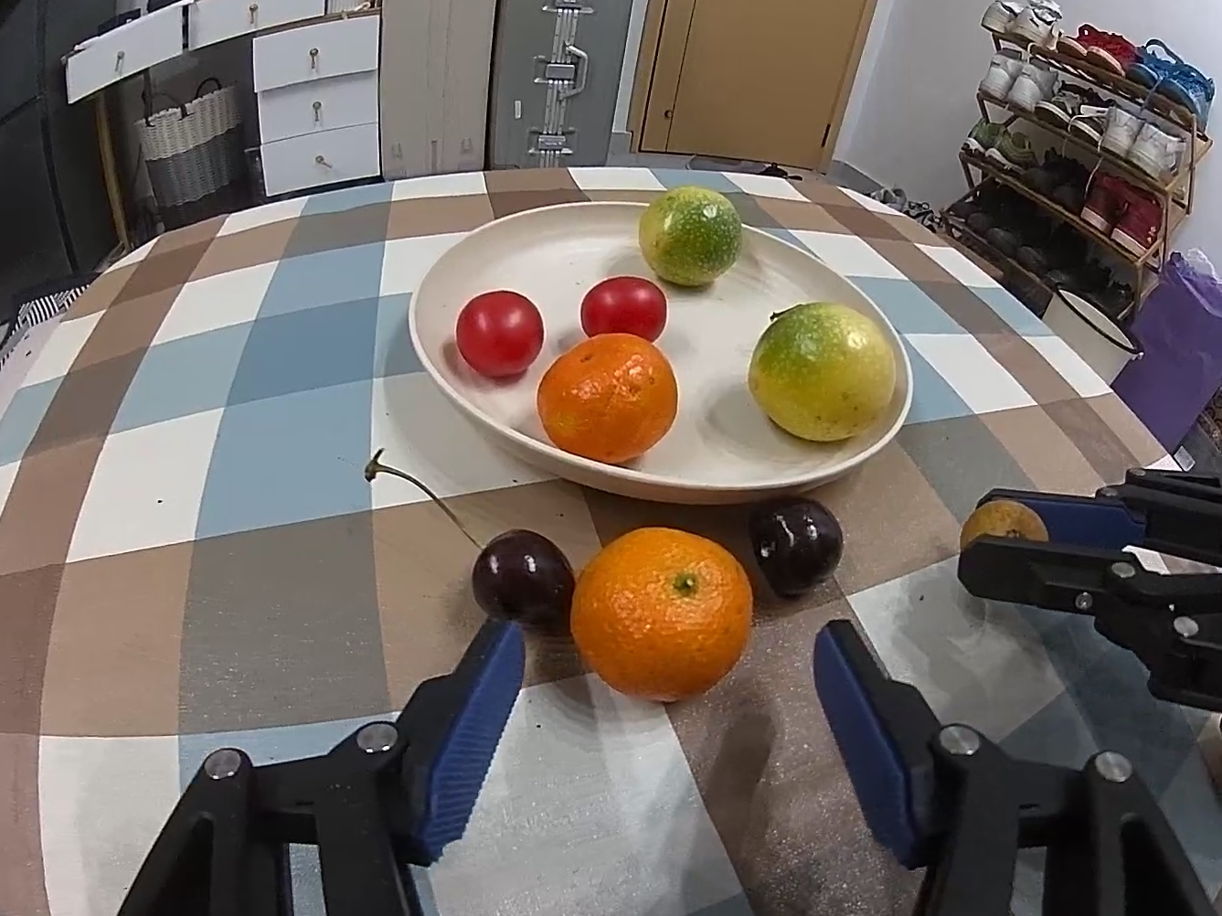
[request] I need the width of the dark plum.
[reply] 3 cm
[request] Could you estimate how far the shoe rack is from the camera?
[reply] 125 cm
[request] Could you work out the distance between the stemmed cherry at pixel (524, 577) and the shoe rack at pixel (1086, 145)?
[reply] 216 cm
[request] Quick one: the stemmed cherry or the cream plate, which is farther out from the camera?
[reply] the cream plate
